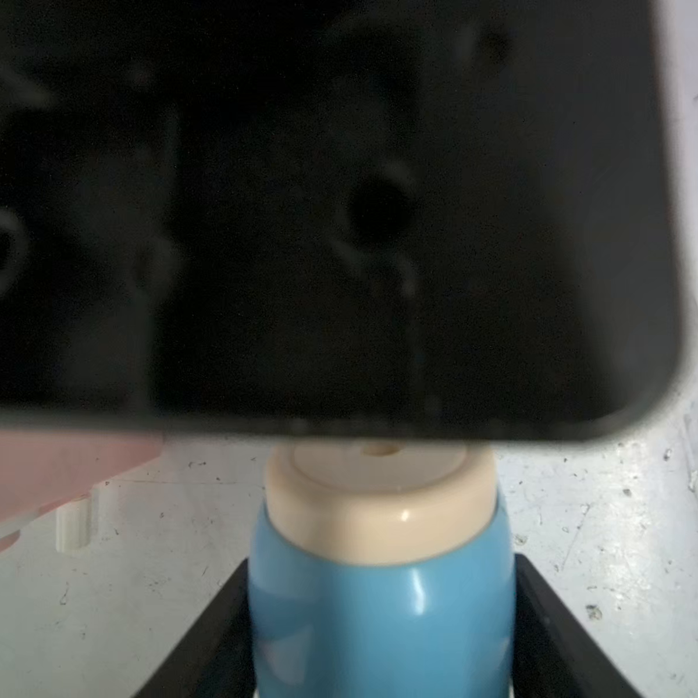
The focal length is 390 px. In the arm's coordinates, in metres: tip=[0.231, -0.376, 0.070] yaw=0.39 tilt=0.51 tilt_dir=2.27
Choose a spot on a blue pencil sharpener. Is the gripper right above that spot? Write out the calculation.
Blue pencil sharpener: pixel (381, 609)
Spot straight below the gripper: (362, 570)
Error right in the image ≈ 0.009 m
Error up in the image ≈ 0.011 m (as if seen from straight overhead; perspective puts the point's pixel below the landing spot)
Image right, in the arm's axes = (cos(yaw), sin(yaw)) = (cos(0.39), sin(0.39)) = (0.925, 0.380)
Image up, in the arm's axes = (-sin(yaw), cos(yaw)) = (-0.380, 0.925)
Move = error right · image right + error up · image up = 0.009 · (0.925, 0.380) + 0.011 · (-0.380, 0.925) = (0.004, 0.014) m
New position = tip + move = (0.231, -0.376) + (0.004, 0.014) = (0.235, -0.362) m
Length of the move = √(0.004² + 0.014²) = 0.015 m
Lined up (within 0.02 m)? 0.015 < 0.02, so yes
